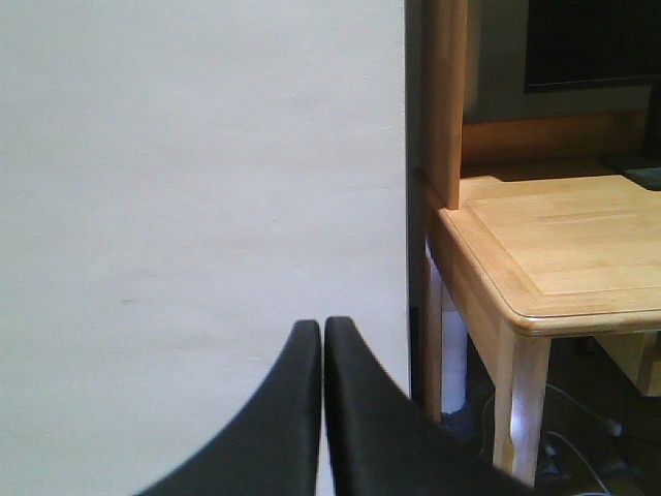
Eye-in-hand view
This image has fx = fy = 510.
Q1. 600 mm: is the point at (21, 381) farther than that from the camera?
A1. yes

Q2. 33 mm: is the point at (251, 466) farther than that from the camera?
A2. yes

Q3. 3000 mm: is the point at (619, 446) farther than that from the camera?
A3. no

